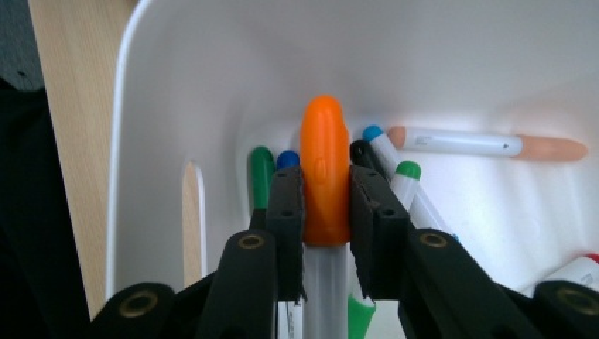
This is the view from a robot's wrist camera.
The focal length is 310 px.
Operator: farther from camera: the surface at (408, 197) than the surface at (201, 108)? Reply YES or NO.
Robot: YES
Operator: How far into the scene is the surface at (154, 160), counting from the camera?
Robot: 0.085 metres
Operator: What depth does the camera see the surface at (28, 112) at?
Robot: 0.274 metres
Operator: Work out how far the surface at (578, 263) is from the camera's viewpoint.
Robot: 0.203 metres
Operator: Which is nearer to us in this shot, the surface at (594, 151) or the surface at (507, 34)?
Robot: the surface at (507, 34)
